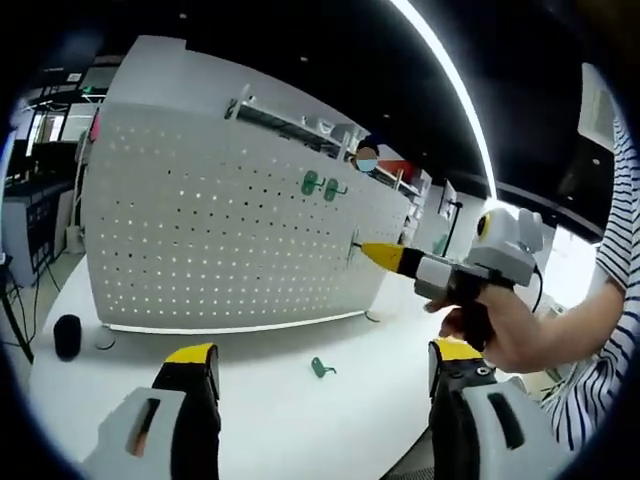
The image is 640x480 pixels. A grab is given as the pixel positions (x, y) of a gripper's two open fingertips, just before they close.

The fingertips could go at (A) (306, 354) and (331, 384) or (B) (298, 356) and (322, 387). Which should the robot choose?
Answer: A

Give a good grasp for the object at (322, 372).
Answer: [[309, 360], [326, 379]]

